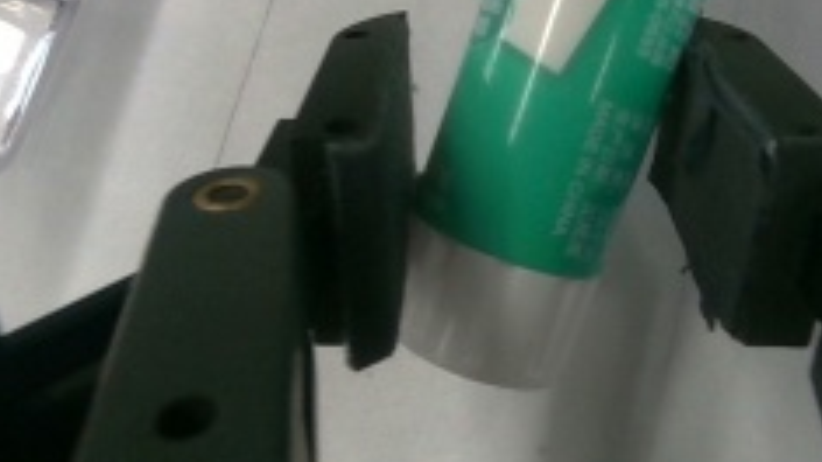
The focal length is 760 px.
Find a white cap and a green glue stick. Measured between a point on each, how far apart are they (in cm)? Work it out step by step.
White cap: pixel (494, 316), depth: about 8.6 cm
Green glue stick: pixel (592, 5), depth: about 8.0 cm
Offset in the image plane: about 3.5 cm
Depth offset = 8.6 - 8.0 = 0.6 cm
Straight-line distance = sqrt(offset in the image plane^2 + depth offset^2) = sqrt(3.5^2 + 0.6^2) = 3.6 cm
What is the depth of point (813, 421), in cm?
10.8
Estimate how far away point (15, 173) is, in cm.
16.6
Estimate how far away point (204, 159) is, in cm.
15.1
